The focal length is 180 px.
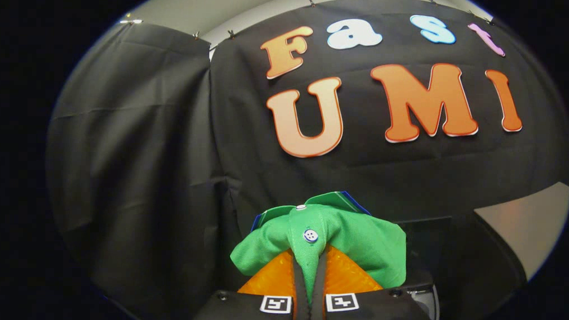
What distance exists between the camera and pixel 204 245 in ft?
2.312

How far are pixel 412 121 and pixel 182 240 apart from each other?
1.070 meters

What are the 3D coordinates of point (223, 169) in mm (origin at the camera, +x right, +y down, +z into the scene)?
(-303, 50, 878)

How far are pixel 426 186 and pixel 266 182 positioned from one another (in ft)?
2.265

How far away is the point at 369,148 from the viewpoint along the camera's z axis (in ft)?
1.987

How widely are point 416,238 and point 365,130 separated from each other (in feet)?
1.745

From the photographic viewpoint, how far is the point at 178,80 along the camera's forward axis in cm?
77.2

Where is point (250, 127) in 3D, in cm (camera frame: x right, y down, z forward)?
(-16.9, -18.6, 88.1)

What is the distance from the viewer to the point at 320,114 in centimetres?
69.2

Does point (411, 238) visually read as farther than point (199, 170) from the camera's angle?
No

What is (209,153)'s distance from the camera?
0.846 metres

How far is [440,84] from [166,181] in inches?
46.18

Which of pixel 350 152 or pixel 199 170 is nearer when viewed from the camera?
pixel 350 152

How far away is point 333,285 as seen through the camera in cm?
7.7

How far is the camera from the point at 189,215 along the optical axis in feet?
2.320

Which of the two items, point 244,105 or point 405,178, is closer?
point 405,178

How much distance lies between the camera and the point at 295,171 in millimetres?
781

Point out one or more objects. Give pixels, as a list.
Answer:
- green shirt (349,238)
- wall cloth (142,160)
